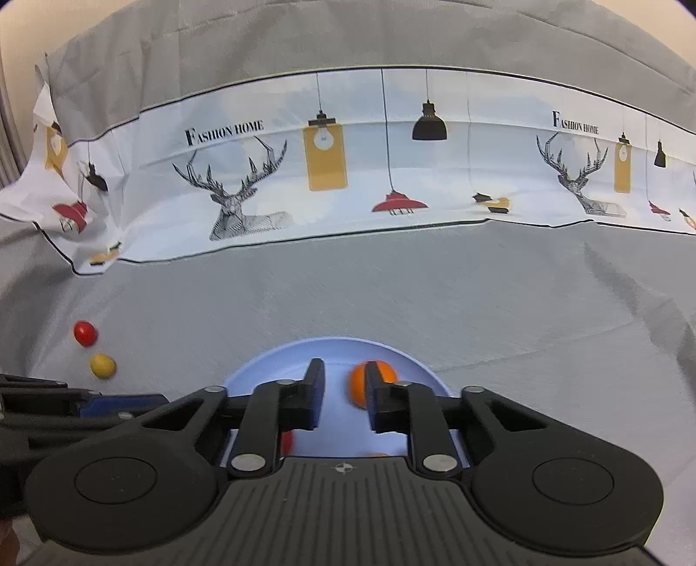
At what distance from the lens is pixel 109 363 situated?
0.275 meters

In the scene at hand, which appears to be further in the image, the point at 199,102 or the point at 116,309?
the point at 199,102

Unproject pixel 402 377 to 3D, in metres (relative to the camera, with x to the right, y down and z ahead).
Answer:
(0.046, 0.070, 0.258)

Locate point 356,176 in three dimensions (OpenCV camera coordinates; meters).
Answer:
(0.018, -0.189, 0.506)

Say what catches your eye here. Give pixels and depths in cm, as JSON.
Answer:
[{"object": "yellow fruit", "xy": [102, 365], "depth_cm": 26.7}, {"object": "light-blue plate", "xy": [278, 363], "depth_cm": 27.0}, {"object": "red tomato", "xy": [85, 333], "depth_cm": 29.4}]

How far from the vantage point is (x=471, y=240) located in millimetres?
396

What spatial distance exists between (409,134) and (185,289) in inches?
15.86

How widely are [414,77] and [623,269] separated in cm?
42.0

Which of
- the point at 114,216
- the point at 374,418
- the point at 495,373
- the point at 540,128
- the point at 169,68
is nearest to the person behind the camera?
the point at 374,418

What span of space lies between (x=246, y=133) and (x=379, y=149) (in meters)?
0.216

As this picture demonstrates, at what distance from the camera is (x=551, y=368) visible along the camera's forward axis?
0.261 m

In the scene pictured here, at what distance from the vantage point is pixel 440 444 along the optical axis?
64 millimetres

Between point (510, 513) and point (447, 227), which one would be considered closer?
point (510, 513)

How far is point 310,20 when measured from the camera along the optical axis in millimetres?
366

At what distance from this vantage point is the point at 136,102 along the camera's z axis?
393mm

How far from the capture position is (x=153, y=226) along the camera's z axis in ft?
1.544

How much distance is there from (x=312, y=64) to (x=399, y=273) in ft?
1.143

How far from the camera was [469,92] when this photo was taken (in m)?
0.429
